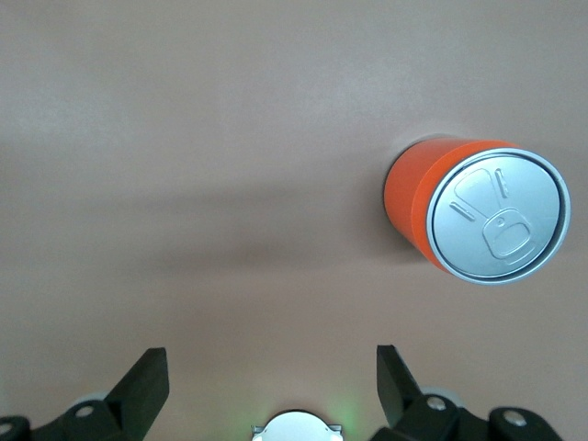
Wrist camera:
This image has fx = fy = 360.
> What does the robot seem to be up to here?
Probably reaching to pick up the can
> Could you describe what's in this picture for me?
An orange can with a silver lid and pull tab sits on a plain, pale surface, seen from above. Two dark gripper fingers reach in from the bottom corners, with a white rounded part between them. The can casts a soft shadow to its left, and there is a faint green glow near the white part.
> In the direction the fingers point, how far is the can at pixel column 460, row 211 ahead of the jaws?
24.9cm
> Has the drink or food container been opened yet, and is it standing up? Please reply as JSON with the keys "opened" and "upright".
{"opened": false, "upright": true}
